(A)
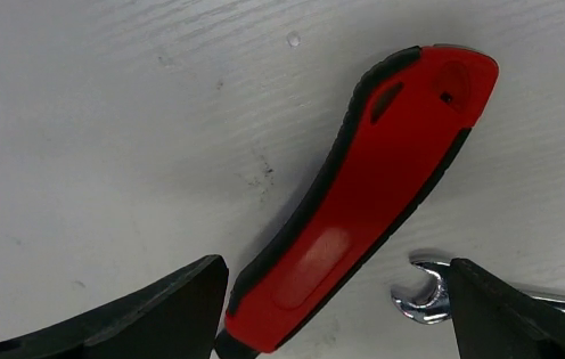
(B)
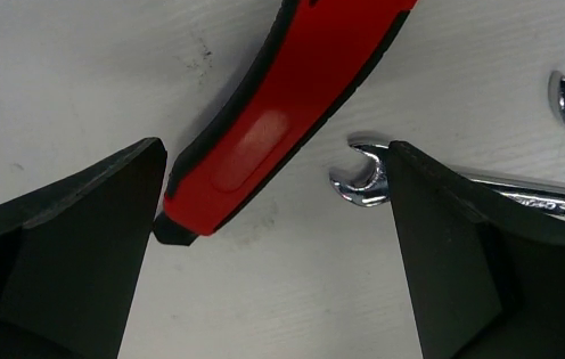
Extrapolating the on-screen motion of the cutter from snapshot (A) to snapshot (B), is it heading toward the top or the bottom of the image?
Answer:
The top.
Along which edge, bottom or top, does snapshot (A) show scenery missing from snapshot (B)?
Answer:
Top.
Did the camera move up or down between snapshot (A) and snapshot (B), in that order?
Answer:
Down.
